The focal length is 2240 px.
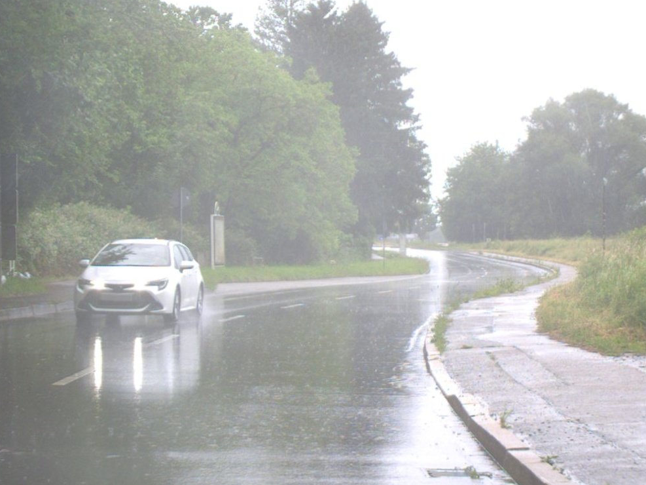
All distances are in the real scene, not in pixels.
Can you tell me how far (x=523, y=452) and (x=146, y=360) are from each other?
2411 centimetres

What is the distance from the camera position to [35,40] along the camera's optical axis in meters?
39.7

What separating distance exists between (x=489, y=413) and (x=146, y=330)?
68.1ft

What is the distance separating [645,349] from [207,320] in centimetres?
1428

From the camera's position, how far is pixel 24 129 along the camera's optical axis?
45.4 m

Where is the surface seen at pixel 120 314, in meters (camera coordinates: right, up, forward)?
(-3.56, -1.25, 39.28)

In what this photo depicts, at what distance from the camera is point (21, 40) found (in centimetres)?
4012

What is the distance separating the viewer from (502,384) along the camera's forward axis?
21945mm

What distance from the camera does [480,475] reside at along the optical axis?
14.4 meters

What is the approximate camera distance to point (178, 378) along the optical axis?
127 ft

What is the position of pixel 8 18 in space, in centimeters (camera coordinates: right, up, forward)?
(-564, 399, 4004)

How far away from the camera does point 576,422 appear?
16.9 meters

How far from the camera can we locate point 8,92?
1729 inches

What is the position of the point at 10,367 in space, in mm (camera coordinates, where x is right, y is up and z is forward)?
(-6871, -2730, 49163)

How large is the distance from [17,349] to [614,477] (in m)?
37.0

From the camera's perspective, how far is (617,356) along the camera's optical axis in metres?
25.3

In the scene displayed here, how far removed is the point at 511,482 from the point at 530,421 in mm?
2888

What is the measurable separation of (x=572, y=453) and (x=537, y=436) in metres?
1.10
